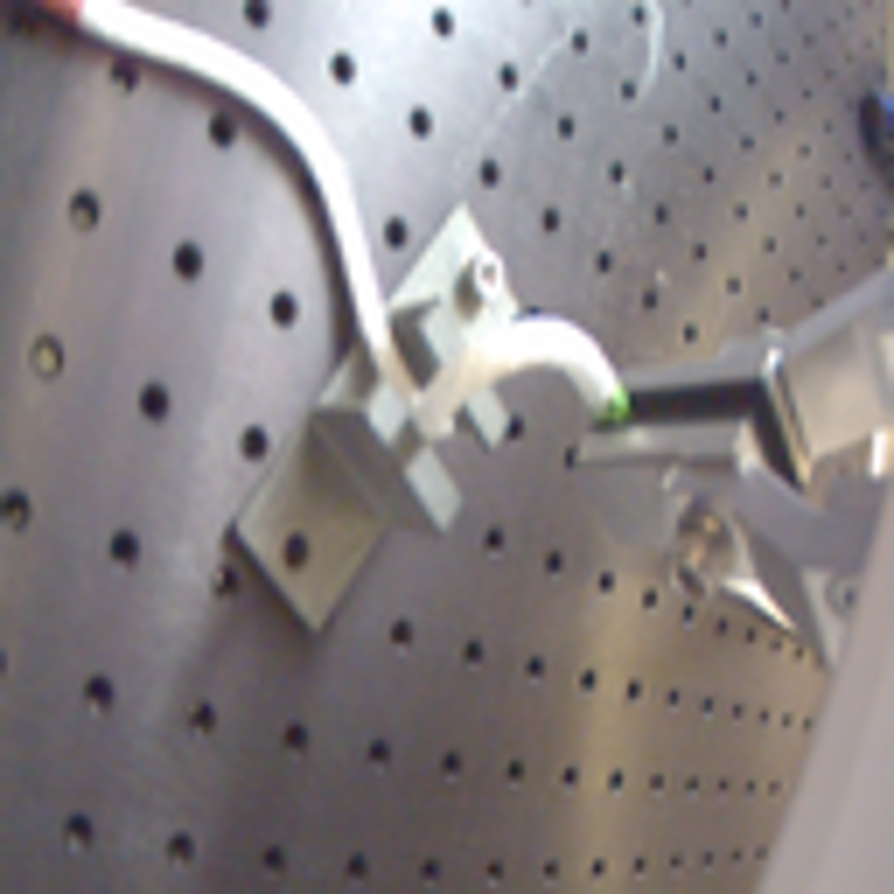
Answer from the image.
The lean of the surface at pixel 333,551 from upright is 89 deg.
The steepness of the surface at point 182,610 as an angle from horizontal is 0 deg.
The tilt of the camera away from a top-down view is 36 deg.
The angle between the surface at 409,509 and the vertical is 3 deg.
